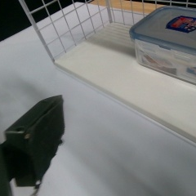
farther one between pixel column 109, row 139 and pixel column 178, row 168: pixel column 109, row 139
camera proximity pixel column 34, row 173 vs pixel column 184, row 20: pixel column 34, row 173
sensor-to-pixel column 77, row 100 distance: 257mm
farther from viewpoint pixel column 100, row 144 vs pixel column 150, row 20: pixel column 150, row 20
